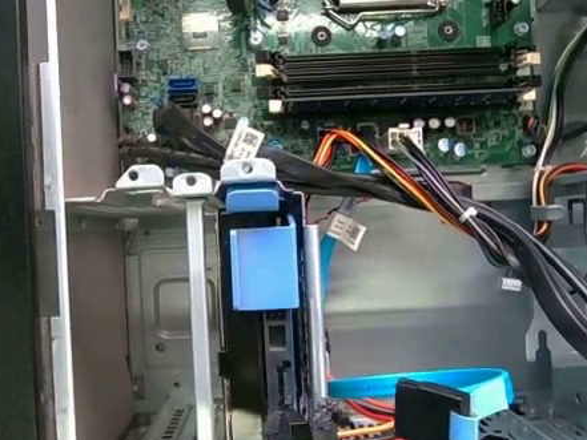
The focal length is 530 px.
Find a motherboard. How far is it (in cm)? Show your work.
Pixel: (376, 20)
Edges: (117, 36), (531, 36)
Span in pixels = 531 − 117 = 414 px
True span ≈ 24.4 cm
Distance = focal length × true span / span in pixels = 530 × 24.4 / 414 = 31.2 cm
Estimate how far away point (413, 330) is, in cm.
32.5
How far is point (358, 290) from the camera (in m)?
0.325
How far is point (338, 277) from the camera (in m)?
0.325
